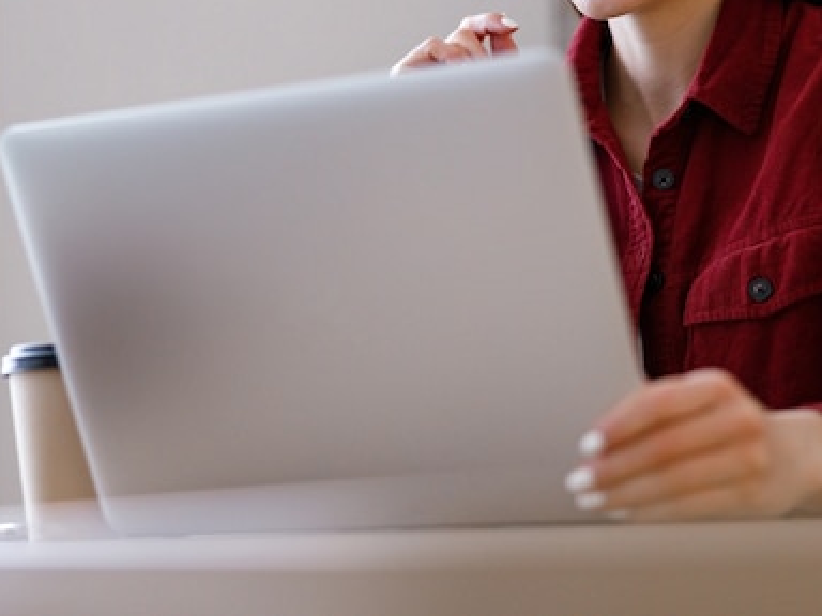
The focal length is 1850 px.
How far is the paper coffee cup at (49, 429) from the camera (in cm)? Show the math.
Endpoints: (13, 345), (71, 538)
Real size ≈ 10.9 cm
Size in the image = √((71 - 13)² + (538 - 345)²) = 202 px
Distance from the camera = focal length · real size / size in the image = 1850 · 10.9 / 202 = 99.8 cm
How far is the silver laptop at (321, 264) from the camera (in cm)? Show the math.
Endpoints: (35, 284), (623, 284)
Real size ≈ 24.6 cm
Size in the image = 623 - 35 = 588 px
Distance from the camera = focal length · real size / size in the image = 1850 · 24.6 / 588 = 77.4 cm
